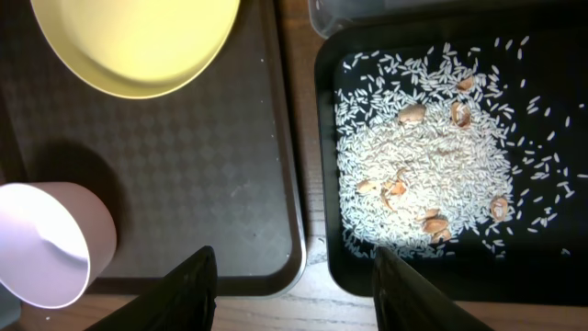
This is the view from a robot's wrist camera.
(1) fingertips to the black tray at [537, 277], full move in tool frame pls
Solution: 187 mm right / 100 mm down / 98 mm forward
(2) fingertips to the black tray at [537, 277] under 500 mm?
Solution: Yes
